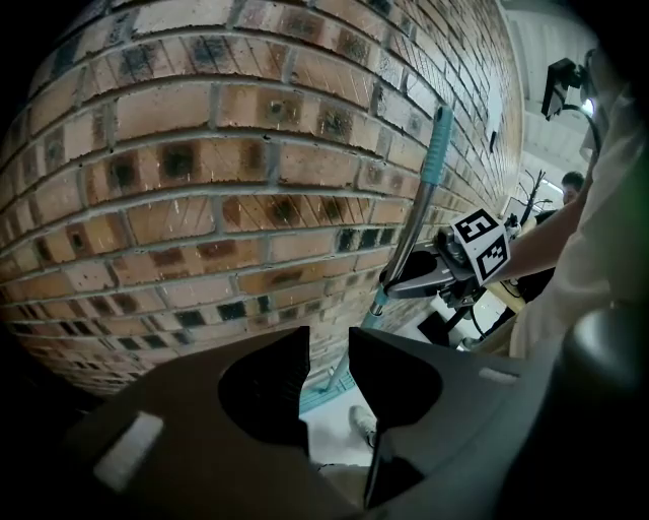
Q: Report the depth value at the spot at (444, 233).
A: 7.8 inches
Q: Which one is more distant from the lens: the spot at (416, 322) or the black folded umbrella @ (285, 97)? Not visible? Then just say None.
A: None
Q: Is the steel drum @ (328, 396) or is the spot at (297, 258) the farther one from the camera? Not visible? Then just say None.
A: None
Q: Give me the depth of the brick wall @ (204, 184). Not visible? Then just say None.
A: 5.2 inches
